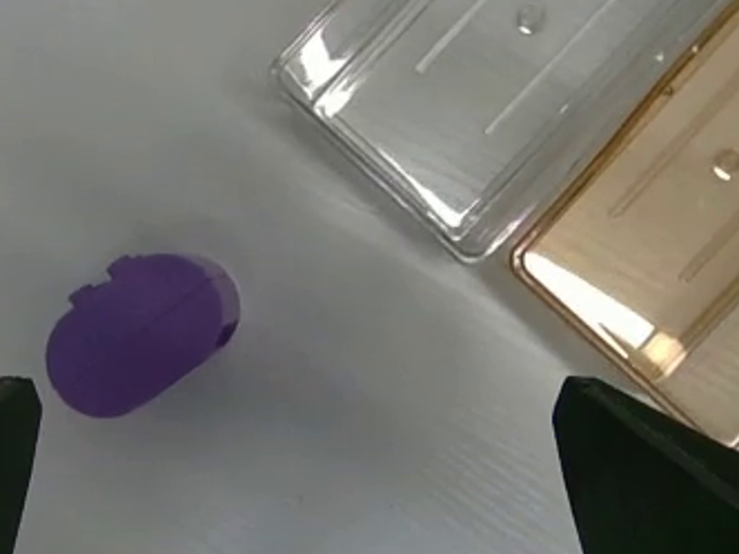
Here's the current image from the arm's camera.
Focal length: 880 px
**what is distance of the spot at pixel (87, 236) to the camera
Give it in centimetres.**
30.5 centimetres.

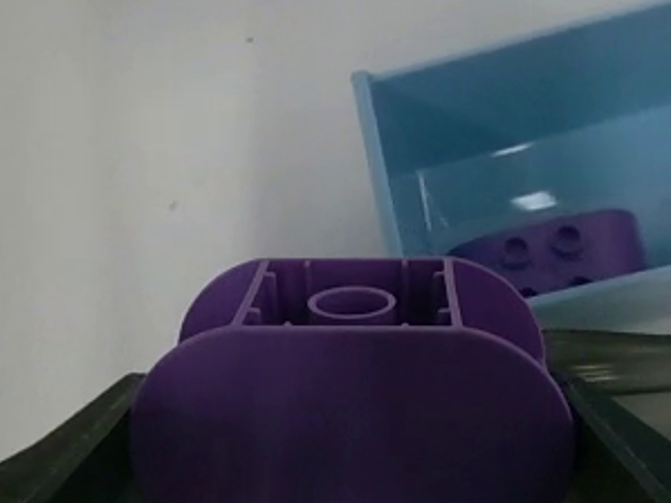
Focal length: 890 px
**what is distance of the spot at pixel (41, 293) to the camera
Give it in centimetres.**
33.3 centimetres.

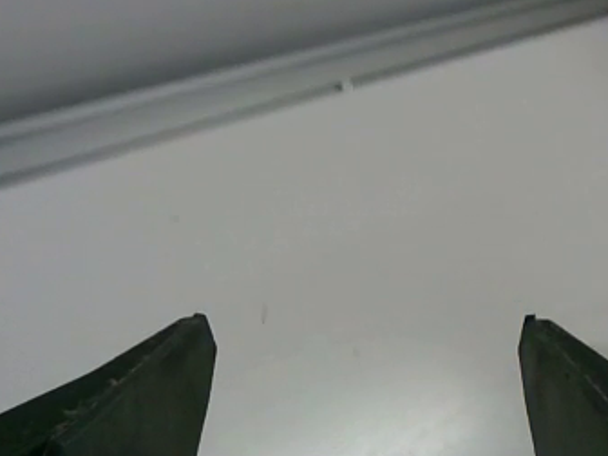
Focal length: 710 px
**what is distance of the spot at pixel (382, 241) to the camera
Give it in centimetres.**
54.7 centimetres.

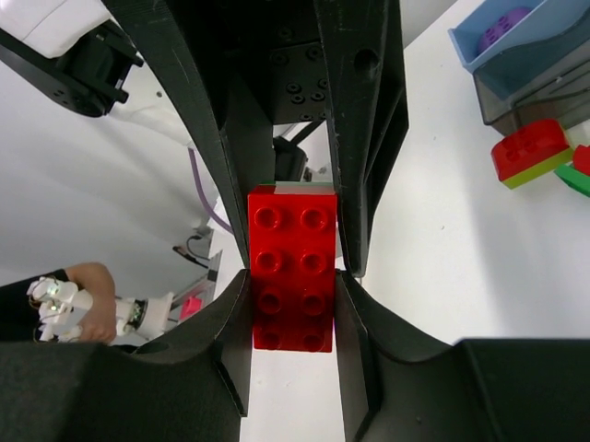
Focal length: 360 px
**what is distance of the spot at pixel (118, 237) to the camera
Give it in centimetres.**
150.0 centimetres.

